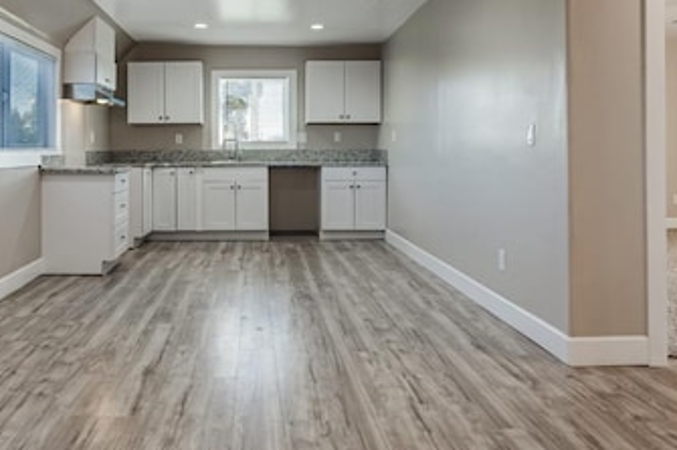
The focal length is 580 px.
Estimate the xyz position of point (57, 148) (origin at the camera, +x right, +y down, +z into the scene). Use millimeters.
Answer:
(-2505, -677, 4815)

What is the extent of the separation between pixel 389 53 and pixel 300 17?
1.55 m

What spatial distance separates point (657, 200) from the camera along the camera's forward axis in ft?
10.1

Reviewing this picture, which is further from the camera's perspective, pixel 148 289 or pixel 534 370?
pixel 148 289

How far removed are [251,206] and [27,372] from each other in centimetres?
417

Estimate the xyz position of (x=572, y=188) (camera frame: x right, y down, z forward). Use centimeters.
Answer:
(109, -19, 299)

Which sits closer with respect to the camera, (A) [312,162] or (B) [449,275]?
(B) [449,275]

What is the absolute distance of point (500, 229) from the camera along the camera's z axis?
148 inches

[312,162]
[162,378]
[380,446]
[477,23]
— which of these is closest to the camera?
[380,446]

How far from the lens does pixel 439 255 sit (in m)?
4.95

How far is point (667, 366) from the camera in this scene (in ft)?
10.4

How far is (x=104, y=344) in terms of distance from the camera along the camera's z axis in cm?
300

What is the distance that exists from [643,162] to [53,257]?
407 cm

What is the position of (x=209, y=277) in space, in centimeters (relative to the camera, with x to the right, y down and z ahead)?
(-107, 42, 469)

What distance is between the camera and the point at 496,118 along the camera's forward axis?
3.78 metres

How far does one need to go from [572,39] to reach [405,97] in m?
3.14

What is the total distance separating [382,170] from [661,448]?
472 centimetres

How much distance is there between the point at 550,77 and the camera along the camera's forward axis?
3.09 metres

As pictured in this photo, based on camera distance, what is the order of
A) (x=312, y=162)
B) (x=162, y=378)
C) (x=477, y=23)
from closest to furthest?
(x=162, y=378), (x=477, y=23), (x=312, y=162)

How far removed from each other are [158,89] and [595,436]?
18.8 ft

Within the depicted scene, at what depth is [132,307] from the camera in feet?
12.2

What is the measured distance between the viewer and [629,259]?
3090 mm

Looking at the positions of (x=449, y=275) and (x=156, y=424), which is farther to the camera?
(x=449, y=275)
